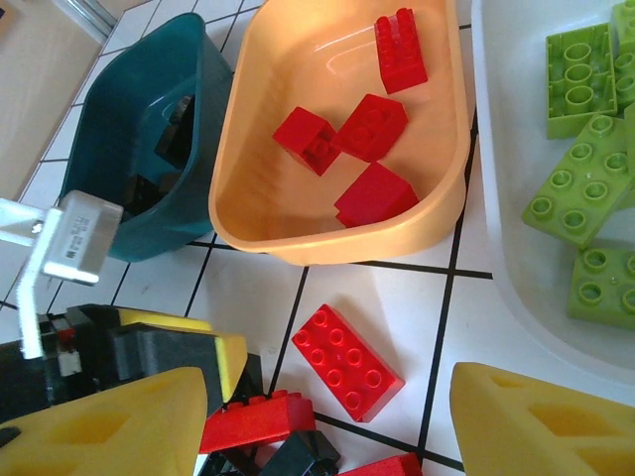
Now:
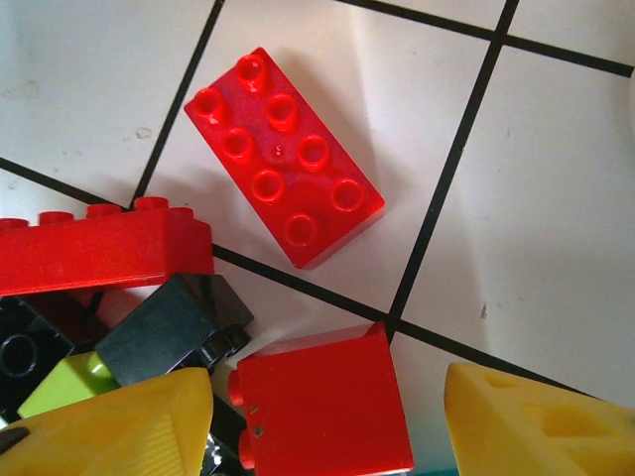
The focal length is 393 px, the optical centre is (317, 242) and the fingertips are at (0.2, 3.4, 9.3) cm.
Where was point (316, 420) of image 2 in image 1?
out of view
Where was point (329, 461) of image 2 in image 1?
out of view
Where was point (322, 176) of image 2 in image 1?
[360, 369]
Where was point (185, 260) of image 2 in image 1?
[299, 423]
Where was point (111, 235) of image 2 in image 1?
[261, 413]
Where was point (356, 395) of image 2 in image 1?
out of view
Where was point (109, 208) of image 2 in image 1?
[260, 399]
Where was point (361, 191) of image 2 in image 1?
[380, 375]
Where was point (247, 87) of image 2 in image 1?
[319, 327]
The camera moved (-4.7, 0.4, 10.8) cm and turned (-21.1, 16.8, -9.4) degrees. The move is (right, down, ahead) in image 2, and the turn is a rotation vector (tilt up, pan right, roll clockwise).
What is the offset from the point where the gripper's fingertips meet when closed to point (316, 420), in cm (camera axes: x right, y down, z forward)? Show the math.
Match in image 1: out of view, so can't triangulate
Depth by eye ≈ 9.4 cm
Right of the camera = (x - centre x) × depth / focal length = (316 - 317) × 9.4 / 393 = 0.0 cm
Down from the camera = (y - centre y) × depth / focal length = (420 - 242) × 9.4 / 393 = 4.3 cm
Offset = (right, down, depth) - fingertips = (0.0, 4.3, 9.4) - (0.2, 3.4, 9.3) = (-0.2, 0.9, 0.1) cm
Between the fingers? yes
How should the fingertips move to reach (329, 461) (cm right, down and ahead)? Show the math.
Match in image 1: out of view, so can't triangulate
Depth by eye ≈ 9.3 cm
Right of the camera = (x - centre x) × depth / focal length = (329 - 317) × 9.3 / 393 = 0.3 cm
Down from the camera = (y - centre y) × depth / focal length = (461 - 242) × 9.3 / 393 = 5.2 cm
Offset = (right, down, depth) - fingertips = (0.3, 5.2, 9.3) - (0.2, 3.4, 9.3) = (0.1, 1.8, 0.0) cm
Between the fingers? maybe
